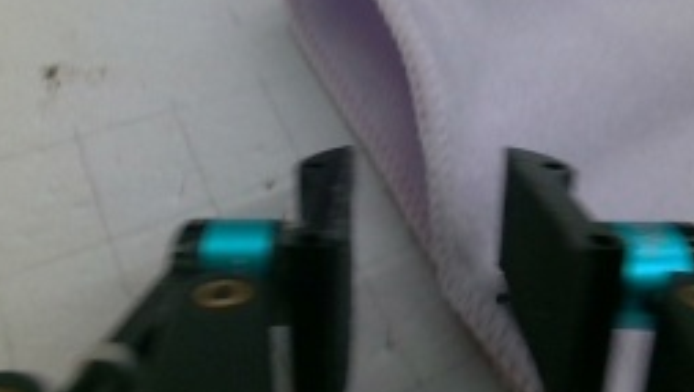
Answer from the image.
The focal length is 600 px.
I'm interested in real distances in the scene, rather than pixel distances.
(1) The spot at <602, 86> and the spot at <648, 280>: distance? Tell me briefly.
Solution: Roughly 6.9 cm.
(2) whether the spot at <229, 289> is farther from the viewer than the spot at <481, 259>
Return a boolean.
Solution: false
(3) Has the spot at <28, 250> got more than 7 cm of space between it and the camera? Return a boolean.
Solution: true
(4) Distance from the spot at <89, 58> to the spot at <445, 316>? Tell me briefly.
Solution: Roughly 9.3 cm.
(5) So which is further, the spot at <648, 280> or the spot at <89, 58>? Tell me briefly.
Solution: I'd go with the spot at <89, 58>.
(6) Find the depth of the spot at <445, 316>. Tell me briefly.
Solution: It's 11.2 cm away.
